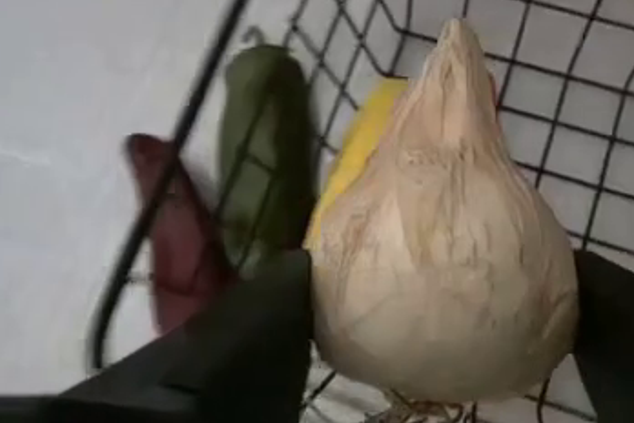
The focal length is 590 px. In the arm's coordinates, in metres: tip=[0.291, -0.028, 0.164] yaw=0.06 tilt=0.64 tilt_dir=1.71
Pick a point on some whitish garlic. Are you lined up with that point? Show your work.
Whitish garlic: pixel (443, 245)
Going straight down, the gripper lands at: (439, 279)
Error right in the image: about 0.000 m
Error up in the image: about 0.002 m
Image right, in the arm's axes = (cos(yaw), sin(yaw)) = (cos(0.06), sin(0.06)) = (0.998, 0.060)
Image up, in the arm's axes = (-sin(yaw), cos(yaw)) = (-0.060, 0.998)
Move = error right * image right + error up * image up = 0.000 * (0.998, 0.060) + 0.002 * (-0.060, 0.998) = (0.000, 0.002) m
Goal = tip + move = (0.291, -0.028) + (0.000, 0.002) = (0.291, -0.026) m
Length of the move = sqrt(0.000^2 + 0.002^2) = 0.002 m
Lined up (within 0.02 m)? 0.002 < 0.02, so yes
